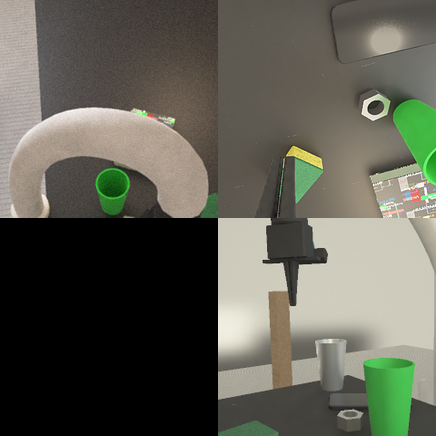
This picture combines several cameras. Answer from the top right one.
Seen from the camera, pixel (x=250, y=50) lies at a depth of 10.4 inches.
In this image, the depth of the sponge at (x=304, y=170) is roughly 13.0 inches.
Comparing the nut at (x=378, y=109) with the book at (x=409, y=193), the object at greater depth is the book.
